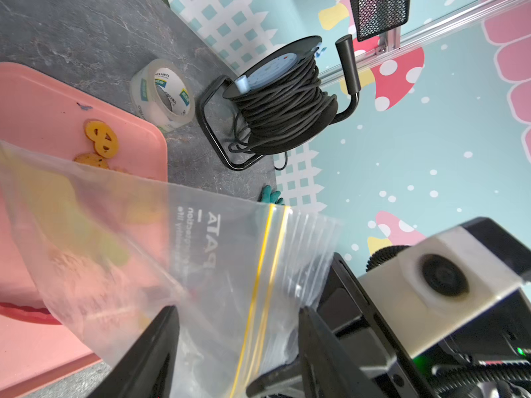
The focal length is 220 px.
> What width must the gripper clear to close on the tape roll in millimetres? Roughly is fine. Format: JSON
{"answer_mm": 102}
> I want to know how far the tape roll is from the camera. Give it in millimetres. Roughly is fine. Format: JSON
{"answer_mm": 410}
